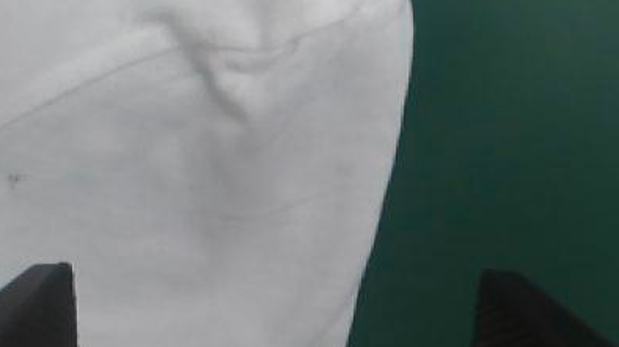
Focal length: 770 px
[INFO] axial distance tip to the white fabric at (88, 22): 0.07 meters
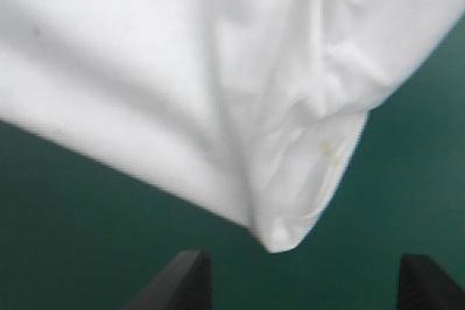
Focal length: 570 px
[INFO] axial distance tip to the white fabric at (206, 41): 0.09 meters
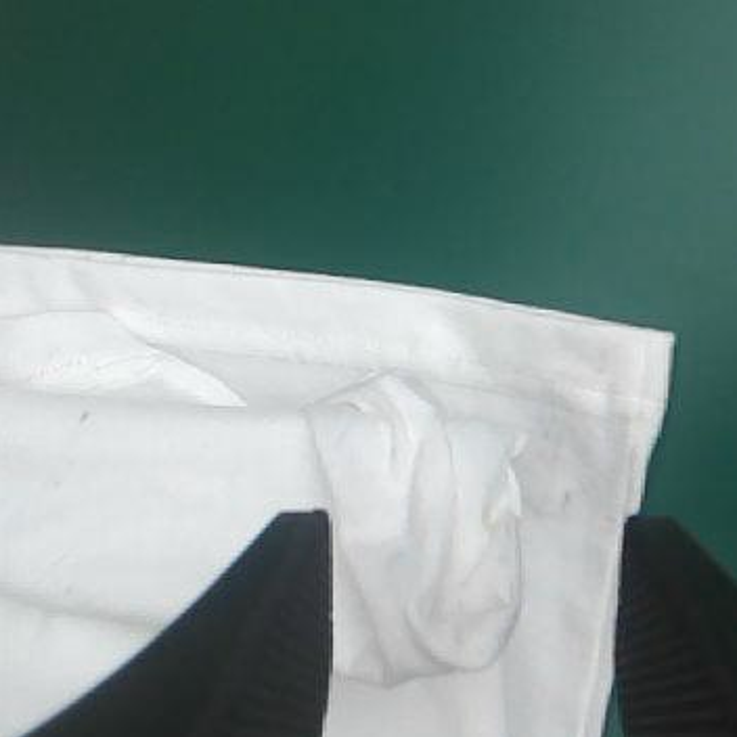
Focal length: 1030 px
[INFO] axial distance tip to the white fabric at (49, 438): 0.11 meters
